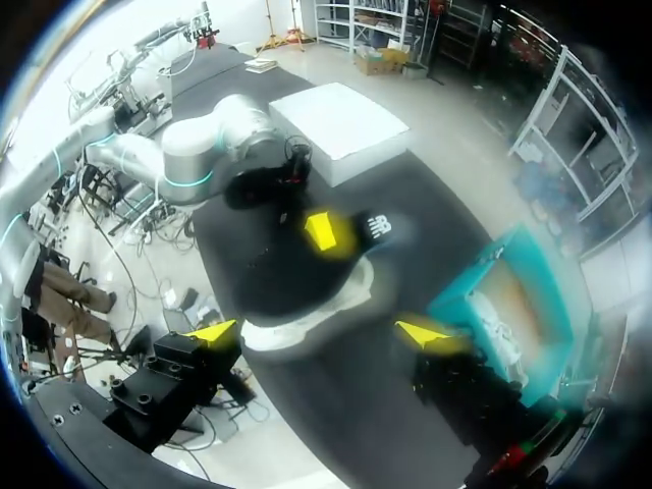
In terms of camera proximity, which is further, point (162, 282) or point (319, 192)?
point (162, 282)

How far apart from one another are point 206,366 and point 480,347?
422 millimetres

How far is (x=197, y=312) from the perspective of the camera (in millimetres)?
1082

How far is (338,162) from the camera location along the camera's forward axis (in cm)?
48.5

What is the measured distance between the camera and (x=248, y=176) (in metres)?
0.239

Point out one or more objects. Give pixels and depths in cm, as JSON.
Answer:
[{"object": "insole", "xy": [382, 229], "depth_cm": 29.1}]

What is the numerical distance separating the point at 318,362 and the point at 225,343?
0.371 m

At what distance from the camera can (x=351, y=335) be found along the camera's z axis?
422 millimetres

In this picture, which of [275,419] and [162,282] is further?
[162,282]

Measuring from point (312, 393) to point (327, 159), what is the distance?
20.94 inches

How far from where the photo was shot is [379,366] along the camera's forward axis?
39.2 cm

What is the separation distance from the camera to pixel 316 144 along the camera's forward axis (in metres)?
0.495

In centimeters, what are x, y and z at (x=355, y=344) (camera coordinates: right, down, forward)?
(7.4, 20.4, 41.3)

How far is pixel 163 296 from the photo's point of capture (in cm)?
122.9

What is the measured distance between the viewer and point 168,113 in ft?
7.000

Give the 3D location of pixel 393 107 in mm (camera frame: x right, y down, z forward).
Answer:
(824, -1551, 1928)

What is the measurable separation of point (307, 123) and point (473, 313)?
1.950ft

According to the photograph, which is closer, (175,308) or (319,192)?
(319,192)
